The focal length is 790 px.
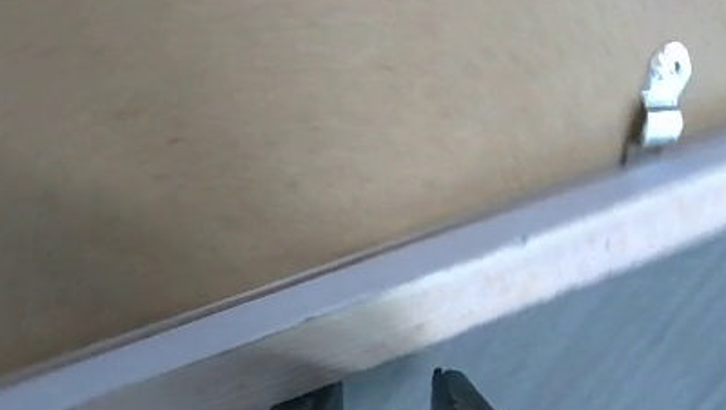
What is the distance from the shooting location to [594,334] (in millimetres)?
180

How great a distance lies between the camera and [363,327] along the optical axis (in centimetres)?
14.3

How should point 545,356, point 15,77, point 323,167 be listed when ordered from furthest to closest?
point 545,356 → point 323,167 → point 15,77

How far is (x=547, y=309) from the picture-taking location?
16.9 centimetres

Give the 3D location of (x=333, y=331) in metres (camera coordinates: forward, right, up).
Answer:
(0.140, -0.005, -0.023)

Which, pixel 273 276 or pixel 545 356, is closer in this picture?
pixel 273 276

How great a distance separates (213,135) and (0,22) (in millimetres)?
31

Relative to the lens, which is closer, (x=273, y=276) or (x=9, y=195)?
(x=9, y=195)

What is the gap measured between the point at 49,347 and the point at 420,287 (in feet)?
0.210

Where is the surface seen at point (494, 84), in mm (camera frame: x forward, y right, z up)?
(134, 22, 20)

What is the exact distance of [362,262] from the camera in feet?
0.469

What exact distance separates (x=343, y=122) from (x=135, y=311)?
0.046 m

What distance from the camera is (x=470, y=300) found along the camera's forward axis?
0.499ft

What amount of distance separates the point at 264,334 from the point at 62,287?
0.108 ft

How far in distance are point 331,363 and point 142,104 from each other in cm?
6.0

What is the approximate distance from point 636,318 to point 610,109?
0.059m

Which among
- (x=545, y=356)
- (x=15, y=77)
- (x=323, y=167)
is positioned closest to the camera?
(x=15, y=77)

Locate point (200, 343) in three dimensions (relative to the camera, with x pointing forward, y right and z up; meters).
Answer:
(0.132, -0.027, -0.024)

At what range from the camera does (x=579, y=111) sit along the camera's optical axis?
0.479ft

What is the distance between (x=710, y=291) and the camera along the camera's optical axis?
18.9 centimetres

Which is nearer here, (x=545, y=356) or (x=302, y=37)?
(x=302, y=37)

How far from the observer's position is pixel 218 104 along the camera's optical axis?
0.117m

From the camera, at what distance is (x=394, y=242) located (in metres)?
0.145
